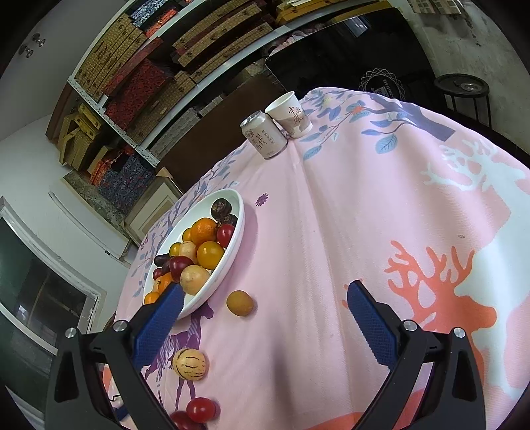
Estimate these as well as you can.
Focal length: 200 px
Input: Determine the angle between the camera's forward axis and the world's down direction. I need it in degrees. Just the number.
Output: 60
